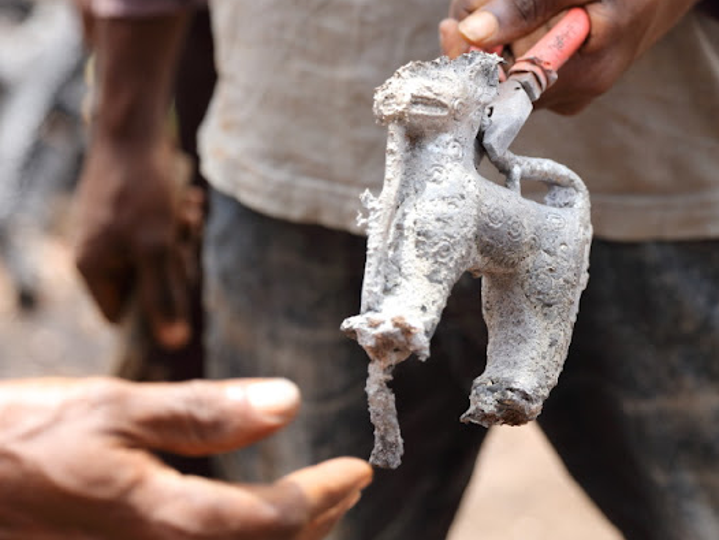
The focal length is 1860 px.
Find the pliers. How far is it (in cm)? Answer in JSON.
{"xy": [531, 81], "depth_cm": 92.6}
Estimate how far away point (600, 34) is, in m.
0.981
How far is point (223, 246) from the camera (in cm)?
127.0
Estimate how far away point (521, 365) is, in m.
0.888
